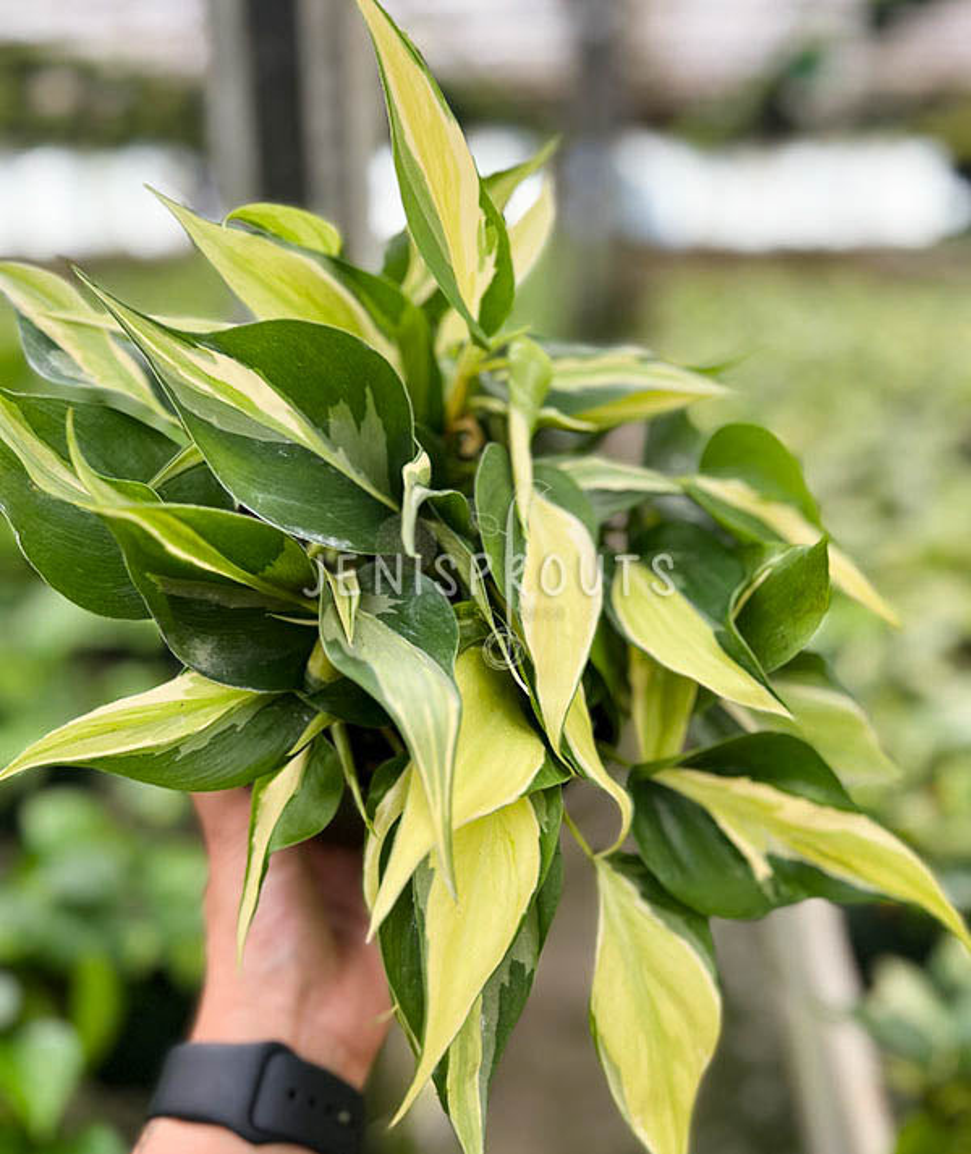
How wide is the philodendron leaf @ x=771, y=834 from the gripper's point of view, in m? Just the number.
0.050
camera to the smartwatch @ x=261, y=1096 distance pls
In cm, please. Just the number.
47.1
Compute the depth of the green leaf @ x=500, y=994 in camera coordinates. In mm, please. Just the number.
371
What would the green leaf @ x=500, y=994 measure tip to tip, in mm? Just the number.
88
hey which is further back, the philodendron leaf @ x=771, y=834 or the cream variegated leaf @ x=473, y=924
philodendron leaf
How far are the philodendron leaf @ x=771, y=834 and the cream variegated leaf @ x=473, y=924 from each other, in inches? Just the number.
4.2
